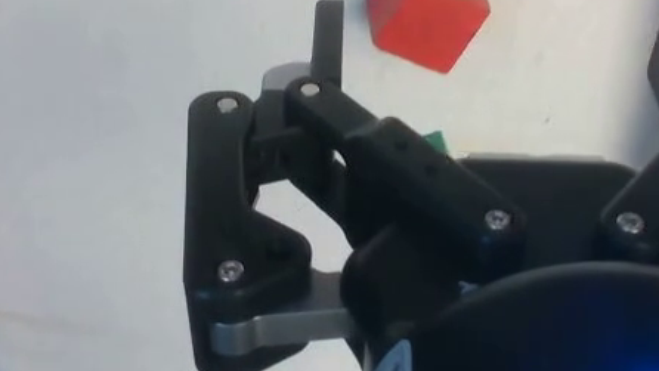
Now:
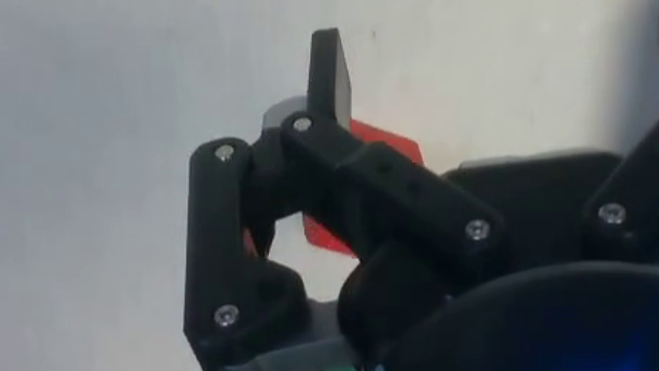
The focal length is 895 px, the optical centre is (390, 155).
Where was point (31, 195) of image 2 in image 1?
[129, 4]
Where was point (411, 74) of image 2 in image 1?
out of view
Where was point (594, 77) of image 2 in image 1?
out of view
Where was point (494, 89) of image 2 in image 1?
out of view
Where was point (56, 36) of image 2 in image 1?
out of view
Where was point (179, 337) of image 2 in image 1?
hidden
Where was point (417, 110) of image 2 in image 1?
out of view
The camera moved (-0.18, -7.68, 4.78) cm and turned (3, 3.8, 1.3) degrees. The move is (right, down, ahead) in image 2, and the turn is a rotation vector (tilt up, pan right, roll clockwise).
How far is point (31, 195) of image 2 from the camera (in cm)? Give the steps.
Same point in image 1: (129, 4)
Lens distortion: small
With the camera's turn undone = (129, 4) rotated by (-3, -3.8, -1.3) degrees = (63, 56)
Parallax in y = 56 − 195 = -139 px
Pixels from centre = 56 − 155 = -99 px
Depth = (focal length × move down − pixels from centre × move ahead) / parallax = (895 × (-7.68) − (-99) × 4.78) / (-139) = (-6873.6 − (-473.22)) / (-139) = -6400.38 / (-139) = 46.0 cm
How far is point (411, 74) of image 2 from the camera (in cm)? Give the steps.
Same point in image 1: out of view, so can't triangulate
Depth ≈ 45.2 cm
